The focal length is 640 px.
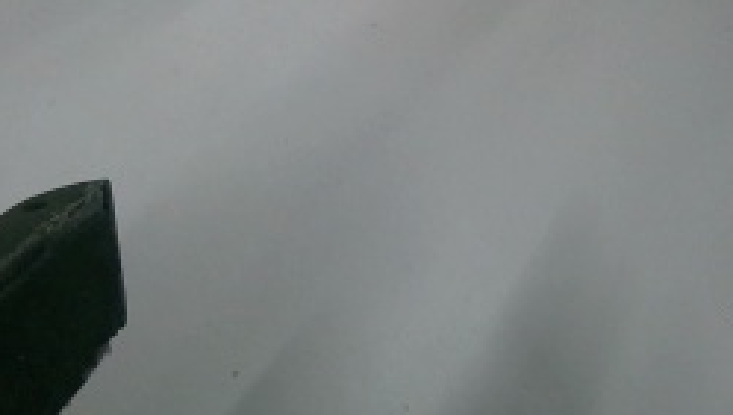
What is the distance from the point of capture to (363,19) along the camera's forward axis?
0.193 metres

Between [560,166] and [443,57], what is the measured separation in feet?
0.157

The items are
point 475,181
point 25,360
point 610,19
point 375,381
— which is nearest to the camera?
point 25,360

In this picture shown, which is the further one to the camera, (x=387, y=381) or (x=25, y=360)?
(x=387, y=381)

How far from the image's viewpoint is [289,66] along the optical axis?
0.591 feet

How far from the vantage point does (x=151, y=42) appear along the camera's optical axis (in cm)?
18.0

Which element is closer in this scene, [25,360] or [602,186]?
[25,360]

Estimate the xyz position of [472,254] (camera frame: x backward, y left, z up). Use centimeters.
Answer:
(-15.3, -2.5, -1.1)

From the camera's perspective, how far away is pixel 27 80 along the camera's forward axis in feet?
0.557

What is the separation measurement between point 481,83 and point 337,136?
0.047 meters

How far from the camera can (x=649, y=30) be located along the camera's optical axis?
7.91 inches

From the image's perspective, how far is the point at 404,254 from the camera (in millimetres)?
152

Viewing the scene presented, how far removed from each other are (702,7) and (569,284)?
12.3cm

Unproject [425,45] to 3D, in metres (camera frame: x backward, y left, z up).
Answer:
(-0.189, -0.018, 0.049)

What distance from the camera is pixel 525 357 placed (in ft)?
0.460

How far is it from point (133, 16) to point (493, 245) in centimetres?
12.3

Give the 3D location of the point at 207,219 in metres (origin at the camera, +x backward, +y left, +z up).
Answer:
(-0.152, 0.037, -0.003)

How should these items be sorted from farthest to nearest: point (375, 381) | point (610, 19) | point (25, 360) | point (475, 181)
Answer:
point (610, 19) > point (475, 181) > point (375, 381) > point (25, 360)

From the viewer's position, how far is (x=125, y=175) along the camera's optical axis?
0.157 metres

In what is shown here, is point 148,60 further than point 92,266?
Yes

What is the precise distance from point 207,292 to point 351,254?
3.3cm

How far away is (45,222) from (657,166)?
151mm

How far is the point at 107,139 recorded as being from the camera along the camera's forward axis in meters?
0.162
